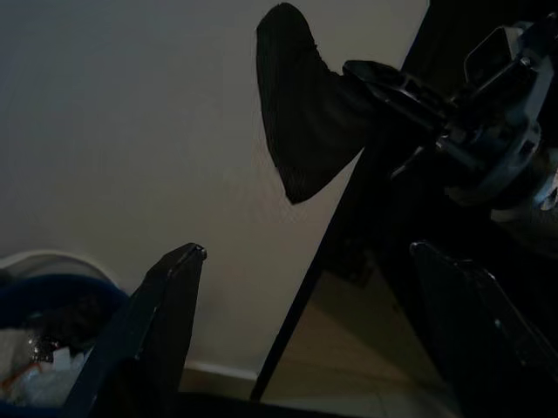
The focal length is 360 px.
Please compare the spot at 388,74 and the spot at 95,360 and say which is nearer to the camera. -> the spot at 95,360
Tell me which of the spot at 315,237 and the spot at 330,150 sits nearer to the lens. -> the spot at 330,150
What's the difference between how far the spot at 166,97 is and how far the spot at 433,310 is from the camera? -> 0.533 metres
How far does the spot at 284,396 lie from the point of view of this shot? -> 0.951 metres
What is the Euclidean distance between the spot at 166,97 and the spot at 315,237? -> 0.422 metres
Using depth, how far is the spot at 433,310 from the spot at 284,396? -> 0.985 metres
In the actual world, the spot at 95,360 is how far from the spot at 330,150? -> 0.172 metres
